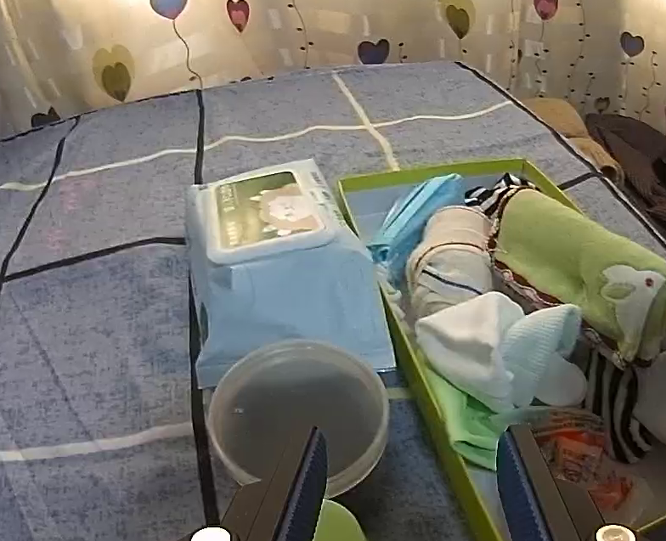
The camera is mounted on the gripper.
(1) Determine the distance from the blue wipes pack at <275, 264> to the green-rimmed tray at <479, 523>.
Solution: Roughly 5.7 inches.
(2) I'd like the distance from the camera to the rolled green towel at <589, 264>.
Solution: It's 8.7 inches away.
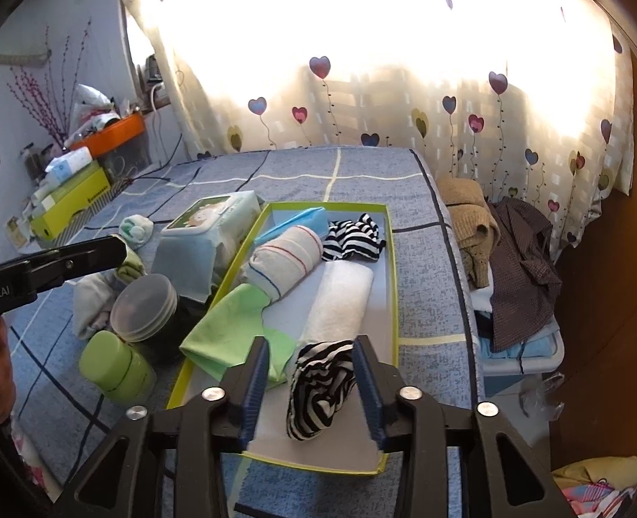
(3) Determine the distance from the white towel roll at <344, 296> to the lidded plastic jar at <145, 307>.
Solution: Roughly 6.8 inches.
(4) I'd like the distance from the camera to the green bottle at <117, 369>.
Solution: It's 5.8 inches away.
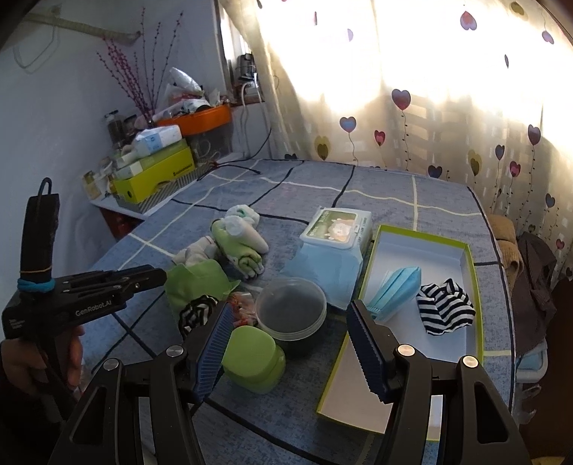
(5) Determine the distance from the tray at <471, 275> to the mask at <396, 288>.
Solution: Roughly 5.2 inches.
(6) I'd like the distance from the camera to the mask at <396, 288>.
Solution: It's 9.1 inches away.
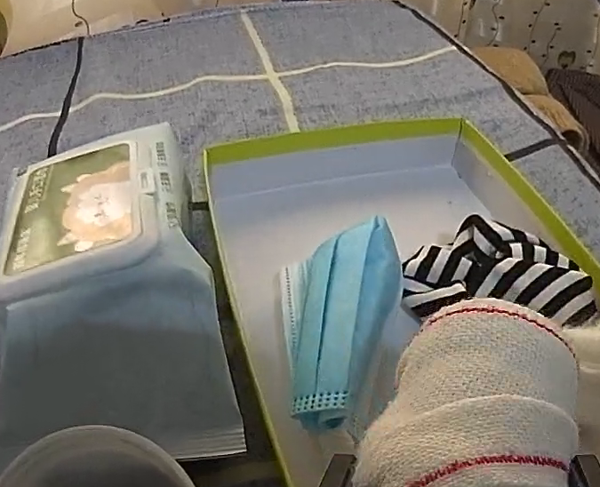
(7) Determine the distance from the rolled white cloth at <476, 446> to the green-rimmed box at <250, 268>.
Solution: Roughly 7.1 inches.
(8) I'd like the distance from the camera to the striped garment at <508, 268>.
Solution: It's 8.3 inches away.
